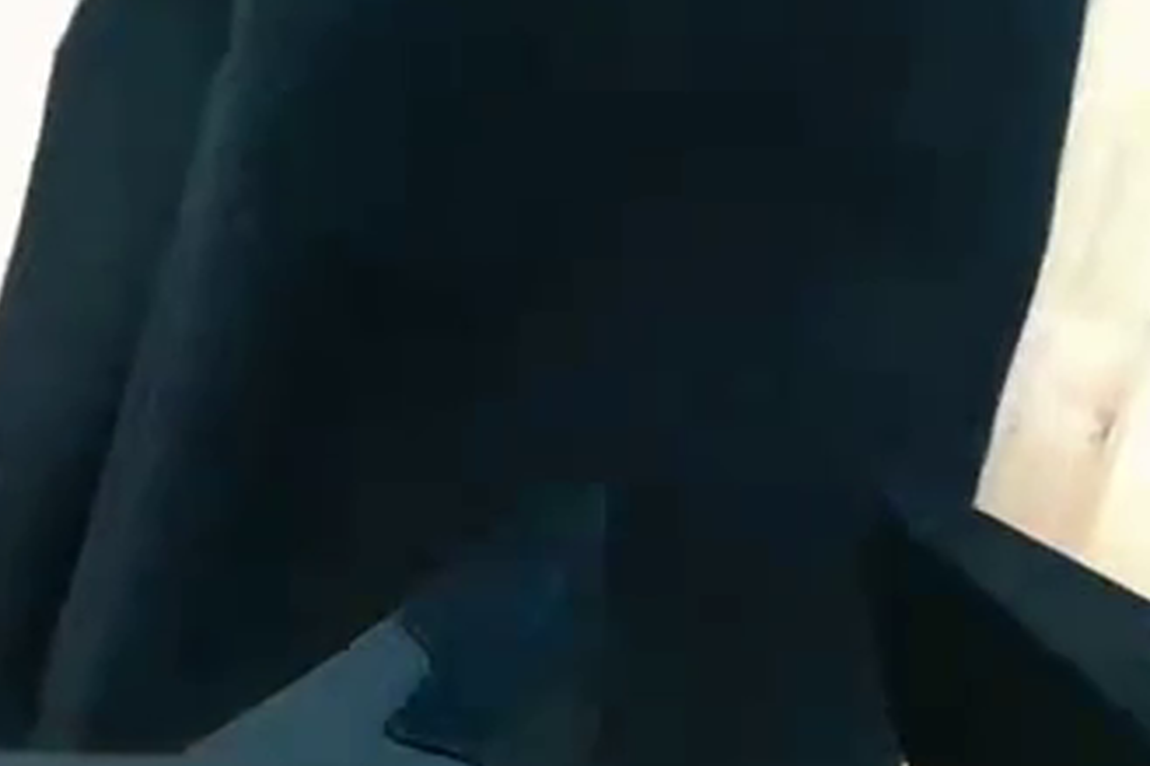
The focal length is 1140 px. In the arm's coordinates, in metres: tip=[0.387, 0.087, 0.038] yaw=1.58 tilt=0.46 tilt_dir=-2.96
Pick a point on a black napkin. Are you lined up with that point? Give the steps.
Black napkin: pixel (557, 155)
Going straight down, the gripper lands at: (743, 518)
Gap right in the picture ≈ -0.025 m
Gap up in the picture ≈ 0.047 m
Picture right, in the arm's axes = (cos(yaw), sin(yaw)) = (cos(1.58), sin(1.58)) = (-0.009, 1.000)
Picture up, in the arm's axes = (-sin(yaw), cos(yaw)) = (-1.000, -0.009)
Move = gap right * picture right + gap up * picture up = -0.025 * (-0.009, 1.000) + 0.047 * (-1.000, -0.009) = (-0.047, -0.025) m
New position = tip + move = (0.387, 0.087) + (-0.047, -0.025) = (0.340, 0.062) m
Length of the move = sqrt((-0.047)^2 + (-0.025)^2) = 0.053 m
Lined up (within 0.02 m)? 0.053 >= 0.02, so no
